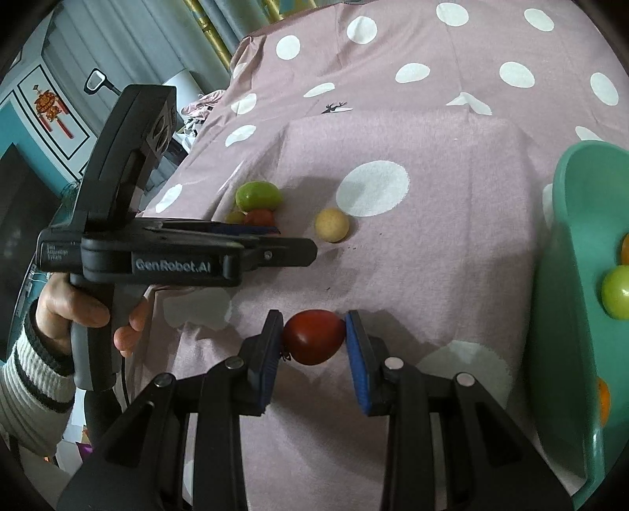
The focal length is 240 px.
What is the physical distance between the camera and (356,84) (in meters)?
0.376

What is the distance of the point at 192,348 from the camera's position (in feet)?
0.451

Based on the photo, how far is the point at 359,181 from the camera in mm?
217

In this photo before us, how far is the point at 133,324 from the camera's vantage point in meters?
0.115

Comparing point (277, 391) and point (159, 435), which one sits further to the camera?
point (277, 391)

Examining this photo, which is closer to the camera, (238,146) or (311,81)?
(238,146)

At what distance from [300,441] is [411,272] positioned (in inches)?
4.50

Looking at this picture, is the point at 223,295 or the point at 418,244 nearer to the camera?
the point at 418,244

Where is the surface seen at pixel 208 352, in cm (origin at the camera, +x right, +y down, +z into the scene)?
(-6.8, 6.0, 13.4)

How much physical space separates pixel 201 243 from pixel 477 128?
242mm

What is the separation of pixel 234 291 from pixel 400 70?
459mm

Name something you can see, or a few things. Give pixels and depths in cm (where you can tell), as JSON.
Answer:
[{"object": "green fruit", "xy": [617, 291]}, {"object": "red tomato", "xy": [314, 337], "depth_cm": 10.6}, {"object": "teal bowl", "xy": [558, 275]}]

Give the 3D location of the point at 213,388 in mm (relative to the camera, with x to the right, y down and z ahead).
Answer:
(-32, 42, 63)

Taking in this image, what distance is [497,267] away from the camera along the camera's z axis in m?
0.100

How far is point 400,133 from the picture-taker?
21.3 centimetres

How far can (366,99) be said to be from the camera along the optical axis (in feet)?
1.049

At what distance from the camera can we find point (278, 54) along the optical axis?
436 millimetres

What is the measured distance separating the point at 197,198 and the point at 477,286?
36.3cm
